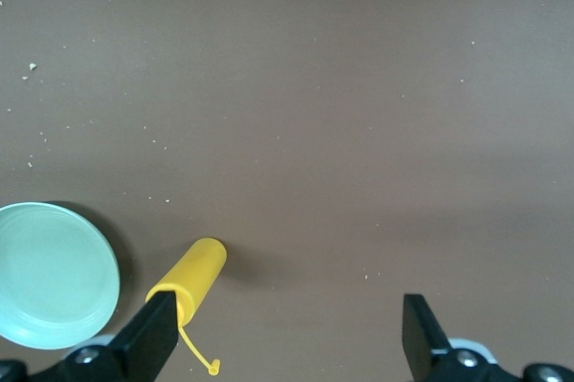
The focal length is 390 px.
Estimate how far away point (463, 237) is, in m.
0.493
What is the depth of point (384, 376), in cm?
52.6
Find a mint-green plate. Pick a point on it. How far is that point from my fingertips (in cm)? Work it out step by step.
Where the fingertips would meet: pixel (293, 302), depth ≈ 16.4 cm
Mint-green plate: pixel (59, 274), depth ≈ 50.3 cm
Ahead = object depth − fingertip depth = 50.3 − 16.4 = 33.9 cm
Right of the fingertips ≈ -33.2 cm
Down from the fingertips ≈ 8.8 cm
Total distance = √(ahead² + right² + down²) = √(33.9² + (-33.2)² + 8.8²) = 48.3 cm
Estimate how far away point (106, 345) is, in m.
0.111
